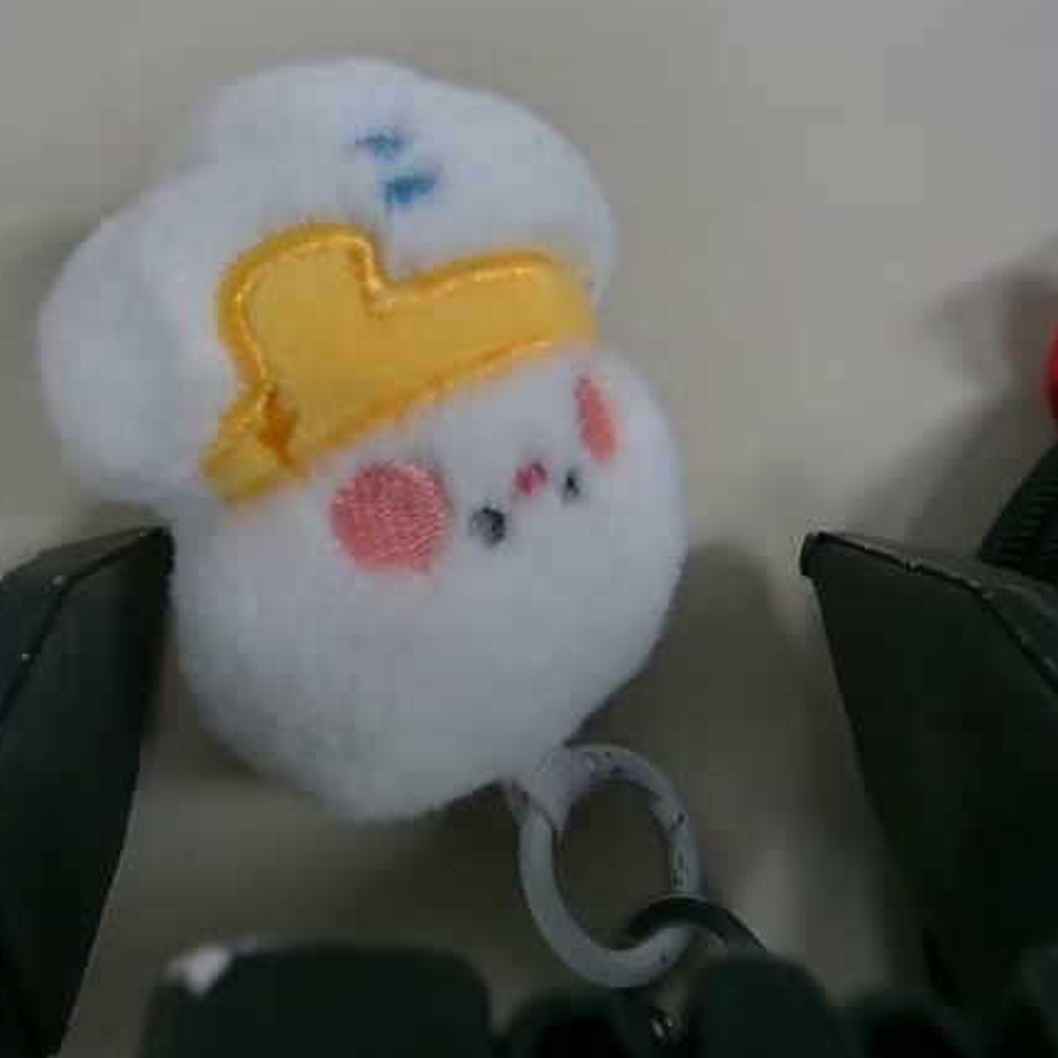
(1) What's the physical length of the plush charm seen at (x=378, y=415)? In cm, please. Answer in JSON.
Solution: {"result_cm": 7.5}
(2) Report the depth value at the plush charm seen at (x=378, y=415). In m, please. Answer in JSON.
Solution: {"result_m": 0.085}
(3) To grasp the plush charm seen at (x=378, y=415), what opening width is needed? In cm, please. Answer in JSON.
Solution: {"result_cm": 4.5}
